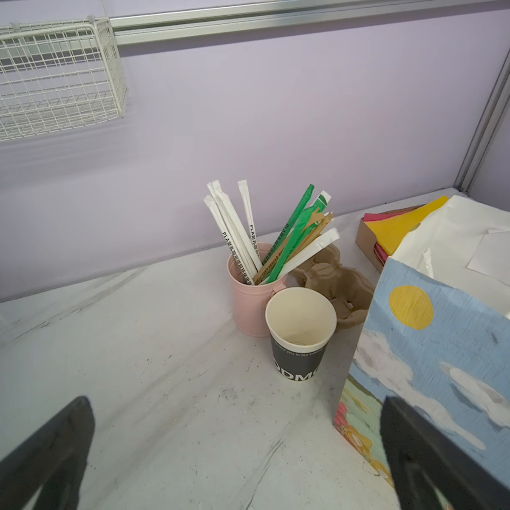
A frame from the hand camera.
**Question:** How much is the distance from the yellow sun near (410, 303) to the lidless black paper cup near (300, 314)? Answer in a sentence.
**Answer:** A string stretched from the yellow sun near (410, 303) to the lidless black paper cup near (300, 314) would measure 222 millimeters.

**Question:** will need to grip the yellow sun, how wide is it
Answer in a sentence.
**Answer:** The span of the yellow sun from edge to edge is 27 millimeters.

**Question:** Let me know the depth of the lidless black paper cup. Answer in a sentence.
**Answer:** The camera is separated from the lidless black paper cup by 414 millimeters.

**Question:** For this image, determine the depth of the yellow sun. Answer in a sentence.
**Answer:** The estimated depth of the yellow sun from the camera is 200 millimeters.

